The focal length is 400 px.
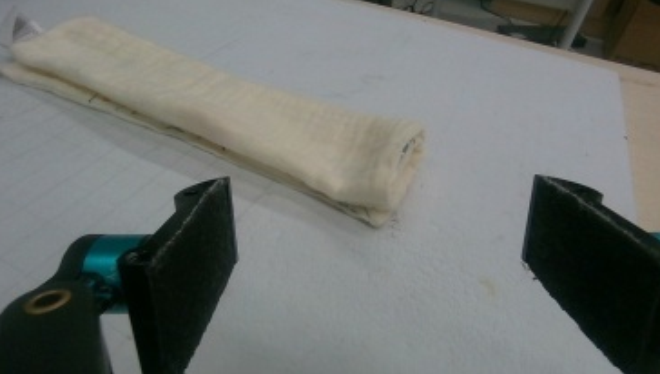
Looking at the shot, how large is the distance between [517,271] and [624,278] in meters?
0.129

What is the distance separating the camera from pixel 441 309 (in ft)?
0.574

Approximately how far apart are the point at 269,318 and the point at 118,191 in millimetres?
113

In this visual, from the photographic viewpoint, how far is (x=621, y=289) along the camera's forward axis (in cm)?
7.2

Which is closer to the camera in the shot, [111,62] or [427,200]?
[427,200]

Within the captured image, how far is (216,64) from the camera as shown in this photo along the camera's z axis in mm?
326

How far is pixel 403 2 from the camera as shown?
229.3 cm

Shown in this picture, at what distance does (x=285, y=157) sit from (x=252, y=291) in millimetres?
72

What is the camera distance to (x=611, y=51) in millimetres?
1910

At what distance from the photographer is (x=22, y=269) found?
17.7 centimetres

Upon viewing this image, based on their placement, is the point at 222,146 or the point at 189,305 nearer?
the point at 189,305

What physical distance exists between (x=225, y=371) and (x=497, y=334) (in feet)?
0.372

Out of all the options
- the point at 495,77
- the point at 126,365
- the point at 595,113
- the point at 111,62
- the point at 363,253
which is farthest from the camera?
the point at 495,77

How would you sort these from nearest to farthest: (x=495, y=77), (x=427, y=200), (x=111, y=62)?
(x=427, y=200) → (x=111, y=62) → (x=495, y=77)

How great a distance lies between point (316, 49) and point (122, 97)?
0.573 ft

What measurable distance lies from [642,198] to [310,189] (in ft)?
0.679

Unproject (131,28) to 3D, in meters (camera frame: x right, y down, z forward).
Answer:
(-0.185, -0.148, 0.368)

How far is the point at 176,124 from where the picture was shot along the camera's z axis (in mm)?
233

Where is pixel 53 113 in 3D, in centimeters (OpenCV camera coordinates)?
(-18.2, -4.9, 26.2)

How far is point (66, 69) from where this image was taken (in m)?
0.267

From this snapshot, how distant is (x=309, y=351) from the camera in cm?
15.8

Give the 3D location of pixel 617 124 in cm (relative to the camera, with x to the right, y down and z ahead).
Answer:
(22.2, -4.8, 29.7)

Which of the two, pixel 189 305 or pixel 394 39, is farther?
pixel 394 39
